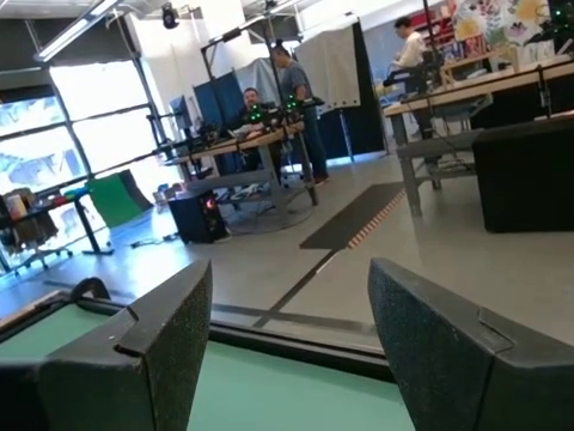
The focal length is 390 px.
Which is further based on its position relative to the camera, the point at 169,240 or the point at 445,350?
the point at 169,240

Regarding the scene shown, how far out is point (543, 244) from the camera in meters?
1.965

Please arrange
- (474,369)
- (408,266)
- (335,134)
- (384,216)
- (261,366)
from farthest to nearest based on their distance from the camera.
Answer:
(335,134) → (384,216) → (408,266) → (261,366) → (474,369)

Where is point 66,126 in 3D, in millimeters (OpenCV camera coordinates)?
(-2600, -1049, 4423)

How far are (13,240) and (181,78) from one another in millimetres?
2782

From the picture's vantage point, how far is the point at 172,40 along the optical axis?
492.9 centimetres

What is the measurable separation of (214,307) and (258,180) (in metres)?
1.452

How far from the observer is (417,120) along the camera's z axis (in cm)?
273.0

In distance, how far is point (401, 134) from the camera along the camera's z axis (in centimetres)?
267.5

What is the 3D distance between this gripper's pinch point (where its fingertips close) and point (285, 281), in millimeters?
2252

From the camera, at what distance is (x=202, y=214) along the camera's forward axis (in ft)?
11.288

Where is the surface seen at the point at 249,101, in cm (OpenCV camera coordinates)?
(-35.3, -105.6, 358.9)

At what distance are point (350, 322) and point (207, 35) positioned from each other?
4.518 metres

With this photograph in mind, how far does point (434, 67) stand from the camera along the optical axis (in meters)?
2.376

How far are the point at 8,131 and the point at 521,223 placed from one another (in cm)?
482.8

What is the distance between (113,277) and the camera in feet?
10.462

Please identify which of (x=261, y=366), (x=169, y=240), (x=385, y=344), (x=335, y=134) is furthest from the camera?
(x=335, y=134)

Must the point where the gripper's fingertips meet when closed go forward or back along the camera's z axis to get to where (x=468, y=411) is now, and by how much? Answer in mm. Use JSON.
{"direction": "back", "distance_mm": 43}

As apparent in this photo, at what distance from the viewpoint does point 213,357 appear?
0.418 metres

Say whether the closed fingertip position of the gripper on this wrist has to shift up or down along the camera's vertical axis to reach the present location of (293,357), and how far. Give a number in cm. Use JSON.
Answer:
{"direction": "down", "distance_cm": 12.1}

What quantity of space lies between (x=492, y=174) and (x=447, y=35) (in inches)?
55.03

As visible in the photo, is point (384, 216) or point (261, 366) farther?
point (384, 216)

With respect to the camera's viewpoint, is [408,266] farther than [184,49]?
No

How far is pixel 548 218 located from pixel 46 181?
4684 millimetres

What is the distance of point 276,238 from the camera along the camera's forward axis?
3.062 metres

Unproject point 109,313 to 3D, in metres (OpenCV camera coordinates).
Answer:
(-0.285, 0.156, 0.606)

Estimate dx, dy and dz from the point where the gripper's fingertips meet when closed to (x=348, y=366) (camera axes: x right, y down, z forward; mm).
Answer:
(50, 116, 240)
